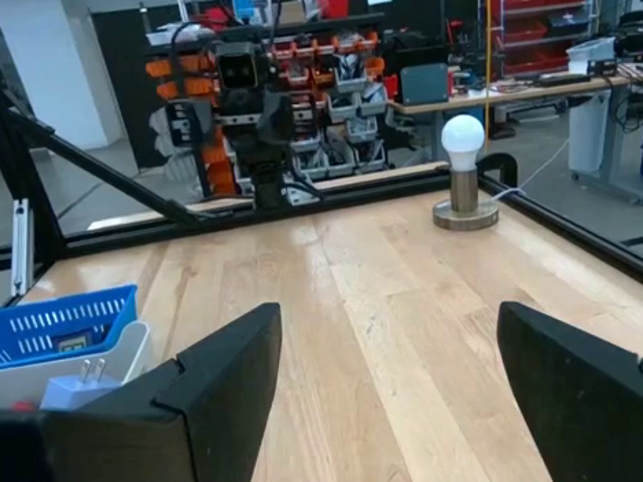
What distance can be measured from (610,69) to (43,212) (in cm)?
289.6

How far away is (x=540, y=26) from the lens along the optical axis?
15.007 feet

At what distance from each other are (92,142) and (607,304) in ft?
19.270

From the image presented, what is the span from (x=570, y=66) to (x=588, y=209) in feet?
2.936

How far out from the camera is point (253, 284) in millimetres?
575

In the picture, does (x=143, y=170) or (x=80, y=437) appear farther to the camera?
(x=143, y=170)

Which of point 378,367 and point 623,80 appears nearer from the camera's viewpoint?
point 378,367

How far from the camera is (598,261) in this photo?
0.496 meters

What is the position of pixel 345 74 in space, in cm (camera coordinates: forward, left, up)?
(224.0, -12.4, 84.1)

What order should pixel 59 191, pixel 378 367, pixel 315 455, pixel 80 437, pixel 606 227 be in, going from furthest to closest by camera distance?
pixel 59 191 → pixel 606 227 → pixel 378 367 → pixel 315 455 → pixel 80 437

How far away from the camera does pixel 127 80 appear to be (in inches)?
175.59

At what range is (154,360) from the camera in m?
0.455

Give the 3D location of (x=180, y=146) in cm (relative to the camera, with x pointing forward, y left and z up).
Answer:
(57.8, 17.9, 12.1)

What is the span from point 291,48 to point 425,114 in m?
0.768

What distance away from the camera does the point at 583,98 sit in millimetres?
2936

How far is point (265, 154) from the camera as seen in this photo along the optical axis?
73.1cm

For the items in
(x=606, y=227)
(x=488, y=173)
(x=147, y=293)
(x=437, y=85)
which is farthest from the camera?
(x=606, y=227)

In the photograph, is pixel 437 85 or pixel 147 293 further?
pixel 437 85

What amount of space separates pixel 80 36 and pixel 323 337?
577.7 cm

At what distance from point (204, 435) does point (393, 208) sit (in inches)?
27.94

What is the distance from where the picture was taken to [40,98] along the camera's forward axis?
16.921ft

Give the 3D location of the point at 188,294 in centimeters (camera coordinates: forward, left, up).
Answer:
(57.7, 16.9, -6.9)

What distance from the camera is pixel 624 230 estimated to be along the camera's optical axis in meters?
2.348
